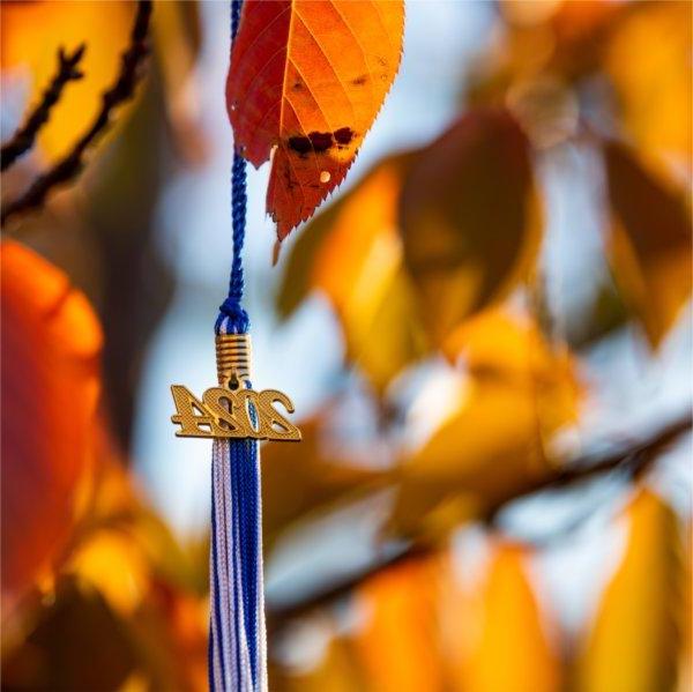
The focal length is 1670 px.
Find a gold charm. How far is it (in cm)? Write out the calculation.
Location: (233, 401)
Edge pixels: (172, 385), (299, 430)
Span in pixels = sqrt((299 - 172)^2 + (430 - 385)^2) = 135 px
True span ≈ 2.8 cm
Distance from the camera = focal length * true span / span in pixels = 1670 * 2.8 / 135 = 34.6 cm
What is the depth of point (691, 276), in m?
0.488
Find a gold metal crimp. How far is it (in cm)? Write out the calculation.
Location: (233, 358)
Edge pixels: (232, 387), (233, 334)
Span in pixels = sqrt((233 - 232)^2 + (387 - 334)^2) = 53 px
True span ≈ 1.1 cm
Distance from the camera = focal length * true span / span in pixels = 1670 * 1.1 / 53 = 34.7 cm
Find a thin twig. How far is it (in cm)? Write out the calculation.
Location: (556, 480)
Edge pixels: (268, 618), (691, 424)
Span in pixels = sqrt((691 - 268)^2 + (618 - 424)^2) = 465 px
True span ≈ 13.7 cm
Distance from the camera = focal length * true span / span in pixels = 1670 * 13.7 / 465 = 49.2 cm
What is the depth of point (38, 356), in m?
0.414
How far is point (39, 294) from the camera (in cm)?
41.4
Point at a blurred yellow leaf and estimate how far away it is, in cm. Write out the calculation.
Location: (363, 274)
Edge pixels: (354, 188), (379, 392)
Span in pixels = sqrt((379 - 354)^2 + (392 - 188)^2) = 206 px
True span ≈ 6.3 cm
Distance from the camera = focal length * true span / span in pixels = 1670 * 6.3 / 206 = 51.1 cm
